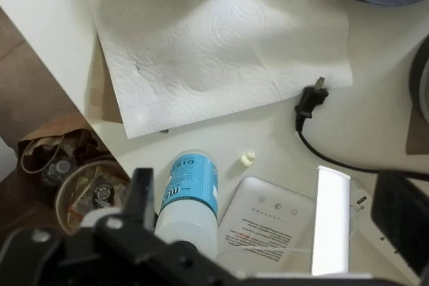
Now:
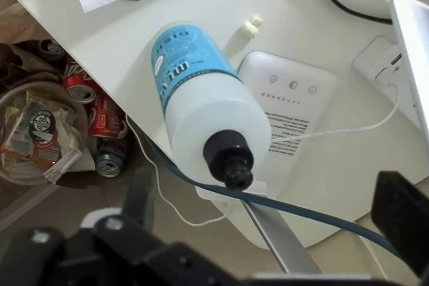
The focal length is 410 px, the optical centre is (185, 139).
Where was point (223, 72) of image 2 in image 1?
[198, 200]
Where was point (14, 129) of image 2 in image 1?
[81, 195]
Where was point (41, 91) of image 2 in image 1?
[107, 167]
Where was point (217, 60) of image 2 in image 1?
[200, 189]
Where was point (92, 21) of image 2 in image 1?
[135, 142]
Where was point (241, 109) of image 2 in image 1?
[195, 229]
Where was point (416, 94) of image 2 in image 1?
[313, 240]
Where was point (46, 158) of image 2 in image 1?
hidden
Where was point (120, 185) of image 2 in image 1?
hidden
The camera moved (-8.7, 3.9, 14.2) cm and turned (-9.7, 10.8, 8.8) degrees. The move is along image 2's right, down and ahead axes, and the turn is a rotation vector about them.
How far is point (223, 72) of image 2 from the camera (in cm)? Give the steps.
In image 1: (198, 200)
Lens distortion: small
Corrected for the turn = (198, 200) rotated by (9.7, -10.8, -8.8) degrees = (124, 134)
Shift in x = 124 - 223 = -99 px
Pixels from centre = 124 - 185 = -61 px
Depth = (focal length · move right - pixels from centre · move ahead) / shift = (410 · (-8.7) - (-61) · 14.2) / (-99) = (-3567 - (-866.2)) / (-99) = -2700.8 / (-99) = 27.3 cm
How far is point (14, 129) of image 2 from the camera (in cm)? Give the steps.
In image 1: (81, 195)
Lens distortion: small
Corrected for the turn = (81, 195) rotated by (9.7, -10.8, -8.8) degrees = (1, 149)
Shift in y = 149 - 129 = 20 px
Pixels from centre = 149 - 139 = 10 px
Depth = (focal length · move down - pixels from centre · move ahead) / shift = (410 · 3.9 - 10 · 14.2) / 20 = (1599 - 142) / 20 = 1457 / 20 = 72.8 cm
